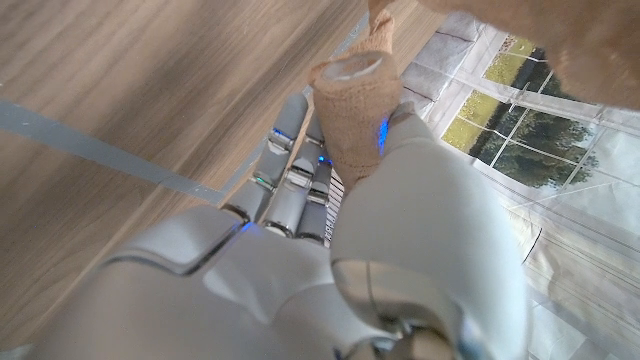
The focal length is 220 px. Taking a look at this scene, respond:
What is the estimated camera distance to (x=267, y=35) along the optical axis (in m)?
0.25

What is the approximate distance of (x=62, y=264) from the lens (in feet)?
0.74

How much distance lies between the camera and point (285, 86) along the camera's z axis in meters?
0.32

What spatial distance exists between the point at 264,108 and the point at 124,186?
17.9 centimetres

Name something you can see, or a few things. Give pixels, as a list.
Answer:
- rolled wrap [352,115]

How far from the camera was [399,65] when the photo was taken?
587mm

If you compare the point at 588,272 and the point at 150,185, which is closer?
the point at 150,185

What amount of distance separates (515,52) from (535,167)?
0.28 meters

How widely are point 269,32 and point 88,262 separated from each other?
1.020 ft

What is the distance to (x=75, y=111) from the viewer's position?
0.558 ft

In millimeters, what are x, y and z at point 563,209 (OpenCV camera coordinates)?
(488, 40, 455)

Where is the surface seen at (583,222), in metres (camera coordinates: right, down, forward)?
(0.508, 0.062, 0.436)

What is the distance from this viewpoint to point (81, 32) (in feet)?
0.49

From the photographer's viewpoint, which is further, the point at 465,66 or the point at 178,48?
the point at 465,66

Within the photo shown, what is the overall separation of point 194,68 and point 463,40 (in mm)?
694

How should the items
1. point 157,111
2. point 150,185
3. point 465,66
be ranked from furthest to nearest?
point 465,66, point 150,185, point 157,111

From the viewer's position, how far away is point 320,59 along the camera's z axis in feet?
1.12

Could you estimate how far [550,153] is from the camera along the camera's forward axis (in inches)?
18.91
